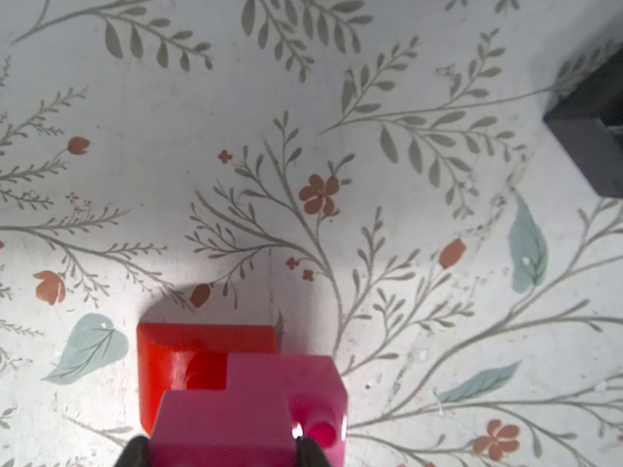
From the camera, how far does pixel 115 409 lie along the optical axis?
138 millimetres

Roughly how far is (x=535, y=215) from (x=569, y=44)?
0.049 meters

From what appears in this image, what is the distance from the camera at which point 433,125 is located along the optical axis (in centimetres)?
13.9

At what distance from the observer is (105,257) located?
12.8cm

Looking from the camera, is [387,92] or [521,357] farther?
[521,357]

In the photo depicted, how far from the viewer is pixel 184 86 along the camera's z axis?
12.3cm

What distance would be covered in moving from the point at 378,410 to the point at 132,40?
145 millimetres

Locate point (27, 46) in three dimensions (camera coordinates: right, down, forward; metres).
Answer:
(-0.089, -0.055, 0.112)

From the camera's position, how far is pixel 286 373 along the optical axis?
115 mm

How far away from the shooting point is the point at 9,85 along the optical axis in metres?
0.113

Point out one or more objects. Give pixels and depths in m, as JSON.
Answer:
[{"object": "floral mat", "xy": [294, 64], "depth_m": 0.128}, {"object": "pink brick", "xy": [230, 414], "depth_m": 0.092}, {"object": "small red brick", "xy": [199, 351], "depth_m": 0.126}]

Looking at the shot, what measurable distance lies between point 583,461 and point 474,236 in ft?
0.299

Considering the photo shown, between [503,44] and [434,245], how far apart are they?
0.061 meters

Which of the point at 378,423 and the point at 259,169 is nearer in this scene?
the point at 259,169

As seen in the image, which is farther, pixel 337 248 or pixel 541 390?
pixel 541 390

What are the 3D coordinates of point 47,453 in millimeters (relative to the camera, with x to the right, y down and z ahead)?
(-99, 78, 137)

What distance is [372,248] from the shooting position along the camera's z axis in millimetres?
143

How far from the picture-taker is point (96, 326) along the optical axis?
13.1 cm
